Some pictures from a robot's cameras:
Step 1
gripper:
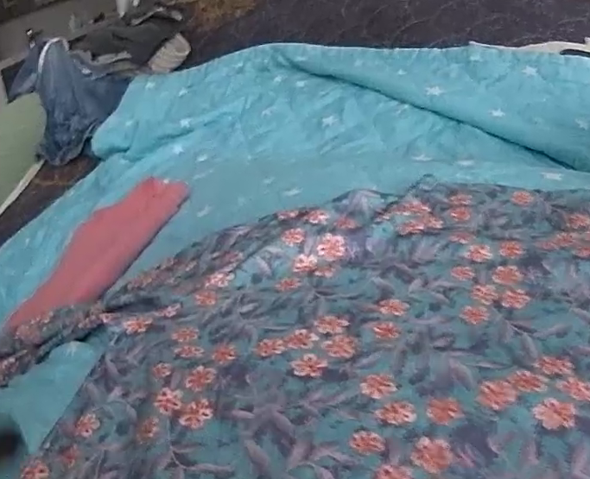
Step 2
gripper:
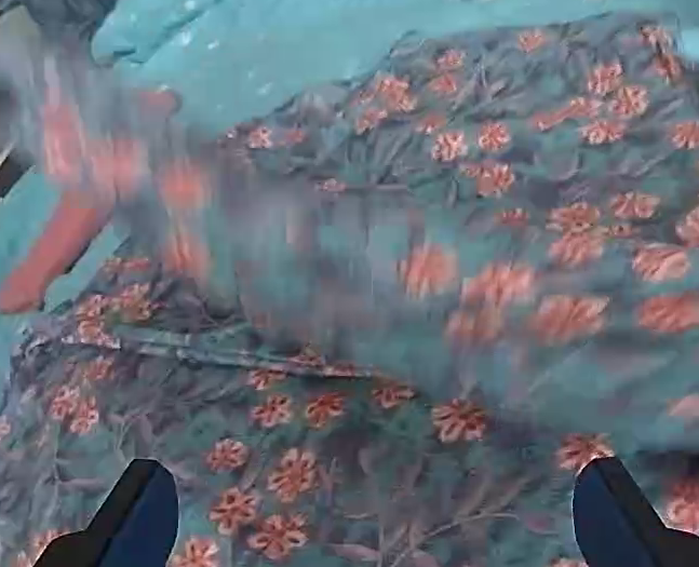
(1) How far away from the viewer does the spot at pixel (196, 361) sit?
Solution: ~29.7 cm
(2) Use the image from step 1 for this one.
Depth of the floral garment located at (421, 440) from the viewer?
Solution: ~23.0 cm
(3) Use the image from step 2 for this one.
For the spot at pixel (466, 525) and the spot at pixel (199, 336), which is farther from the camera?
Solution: The spot at pixel (199, 336)
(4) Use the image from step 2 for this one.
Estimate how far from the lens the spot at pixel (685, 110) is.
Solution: ~26.8 cm
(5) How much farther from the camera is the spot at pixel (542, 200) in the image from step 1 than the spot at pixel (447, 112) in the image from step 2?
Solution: 6.4 cm
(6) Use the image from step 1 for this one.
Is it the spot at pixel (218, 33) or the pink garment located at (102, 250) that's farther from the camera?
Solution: The spot at pixel (218, 33)
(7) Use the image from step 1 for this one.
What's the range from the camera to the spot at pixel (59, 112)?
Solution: ~121.3 cm
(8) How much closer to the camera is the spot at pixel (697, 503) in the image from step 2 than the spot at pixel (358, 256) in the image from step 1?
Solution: 23.8 cm
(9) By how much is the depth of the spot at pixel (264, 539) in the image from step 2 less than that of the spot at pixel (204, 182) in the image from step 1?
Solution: 52.3 cm
